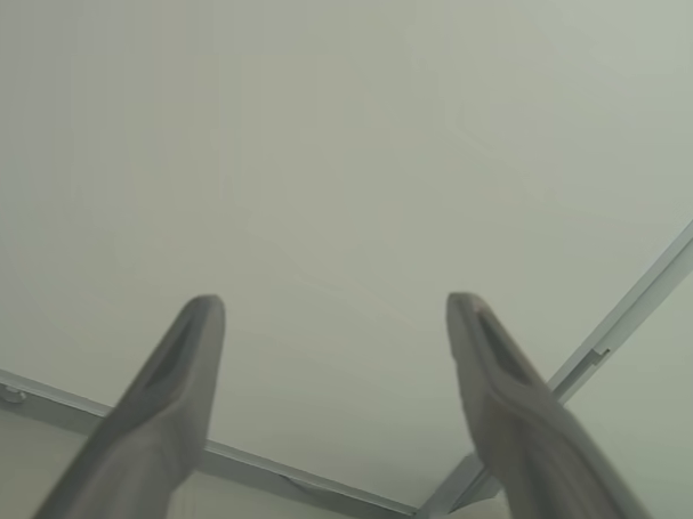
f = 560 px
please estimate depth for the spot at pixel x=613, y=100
Around 71.8 cm.

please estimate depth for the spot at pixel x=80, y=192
Around 61.9 cm.

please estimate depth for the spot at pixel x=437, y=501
Around 99.2 cm.

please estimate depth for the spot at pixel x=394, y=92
Around 64.9 cm.

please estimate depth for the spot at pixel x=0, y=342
Around 67.8 cm.

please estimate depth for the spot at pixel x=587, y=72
Around 69.2 cm.

